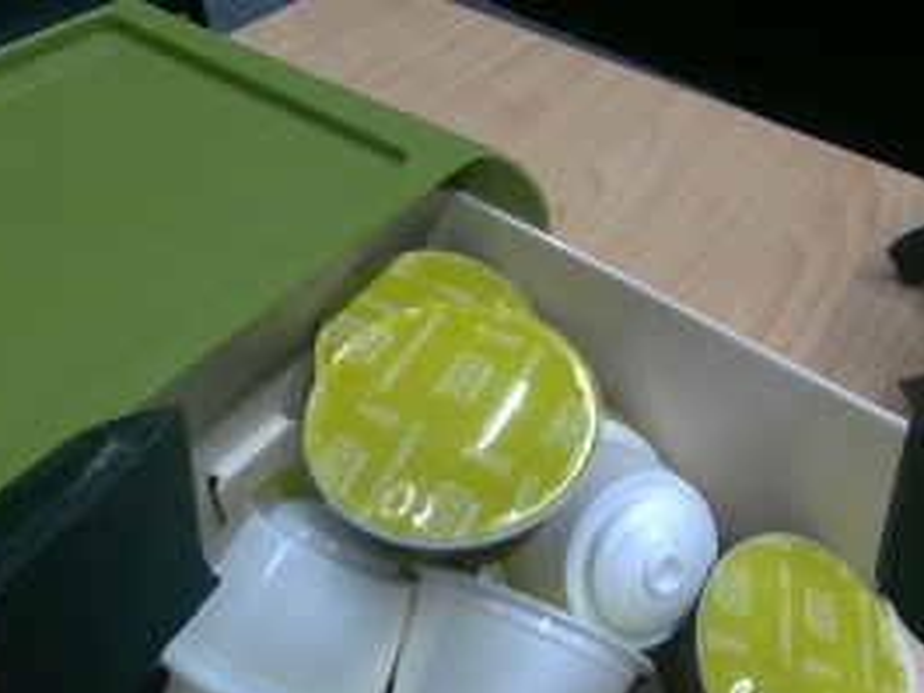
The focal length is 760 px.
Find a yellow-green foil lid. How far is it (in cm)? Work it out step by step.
Location: (456, 425)
Endpoints: (306, 427), (596, 427)
Span in pixels = 596 - 306 = 290 px
Physical span ~ 5.1 cm
Distance from the camera = focal length * physical span / span in pixels = 760 * 5.1 / 290 = 13.4 cm
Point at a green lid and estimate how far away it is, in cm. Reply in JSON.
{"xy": [26, 278], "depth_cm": 14.1}
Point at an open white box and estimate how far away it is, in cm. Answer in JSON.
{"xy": [778, 411], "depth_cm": 15.5}
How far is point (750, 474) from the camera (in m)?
0.17
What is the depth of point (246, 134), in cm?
17.1
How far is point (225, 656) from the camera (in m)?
0.13
